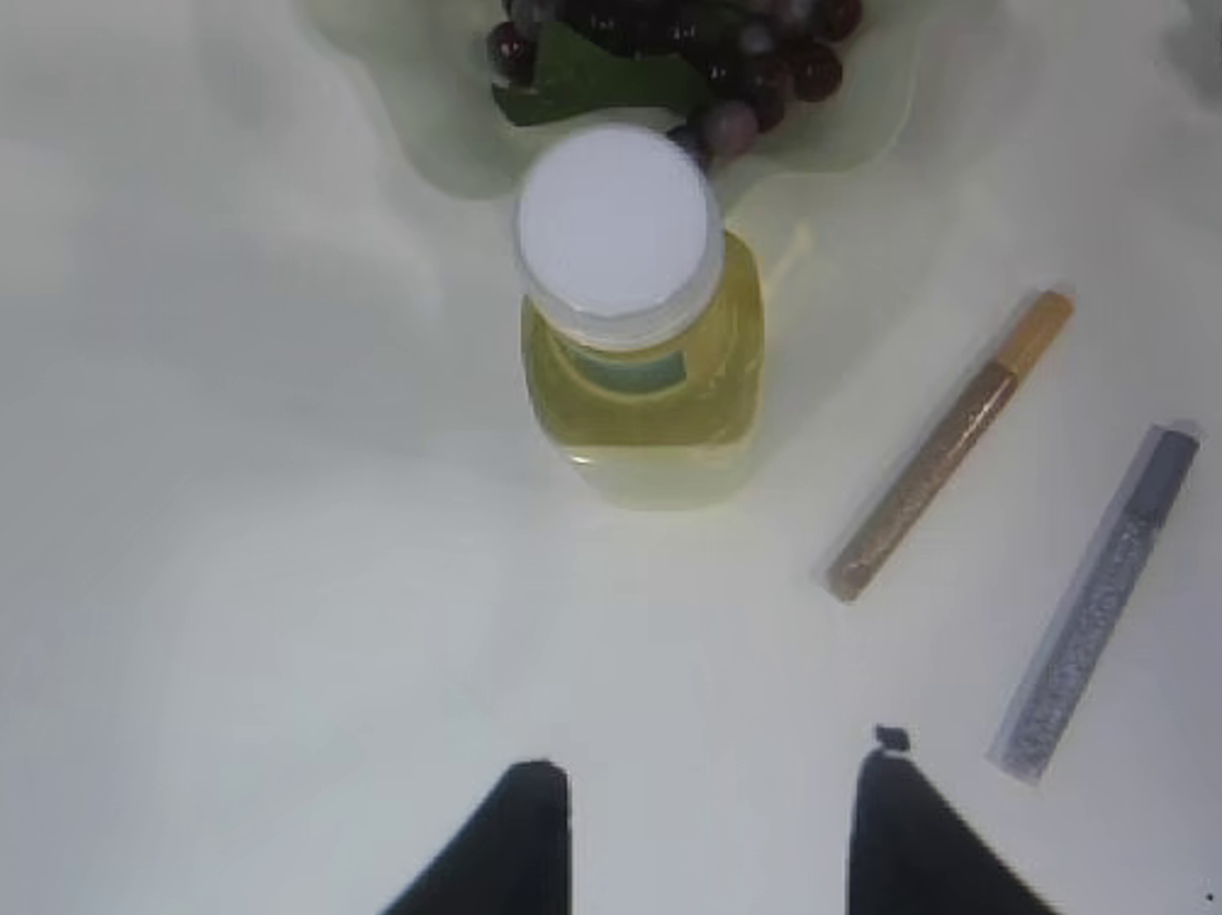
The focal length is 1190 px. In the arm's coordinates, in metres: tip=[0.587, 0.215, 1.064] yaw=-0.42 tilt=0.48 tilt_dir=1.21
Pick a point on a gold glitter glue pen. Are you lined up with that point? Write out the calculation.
Gold glitter glue pen: pixel (987, 395)
Spot straight below the gripper: (726, 714)
Error right in the picture ≈ 0.090 m
Error up in the picture ≈ 0.110 m
Picture right, in the arm's axes = (cos(yaw), sin(yaw)) = (cos(-0.42), sin(-0.42)) = (0.913, -0.408)
Picture up, in the arm's axes = (-sin(yaw), cos(yaw)) = (0.408, 0.913)
Move = error right × picture right + error up × picture up = 0.090 × (0.913, -0.408) + 0.110 × (0.408, 0.913) = (0.127, 0.064) m
New position = tip + move = (0.587, 0.215) + (0.127, 0.064) = (0.714, 0.279) m
Length of the move = √(0.127² + 0.064²) = 0.142 m
Lined up (within 0.02 m)? 0.142 ≥ 0.02, so no
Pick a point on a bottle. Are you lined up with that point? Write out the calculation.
Bottle: pixel (641, 285)
Spot straight below the gripper: (726, 714)
Error right in the picture ≈ -0.015 m
Error up in the picture ≈ 0.088 m
Picture right, in the arm's axes = (cos(yaw), sin(yaw)) = (cos(-0.42), sin(-0.42)) = (0.913, -0.408)
Picture up, in the arm's axes = (-sin(yaw), cos(yaw)) = (0.408, 0.913)
Move = error right × picture right + error up × picture up = -0.015 × (0.913, -0.408) + 0.088 × (0.408, 0.913) = (0.022, 0.086) m
New position = tip + move = (0.587, 0.215) + (0.022, 0.086) = (0.609, 0.301) m
Length of the move = √(0.022² + 0.086²) = 0.089 m
Lined up (within 0.02 m)? 0.089 ≥ 0.02, so no
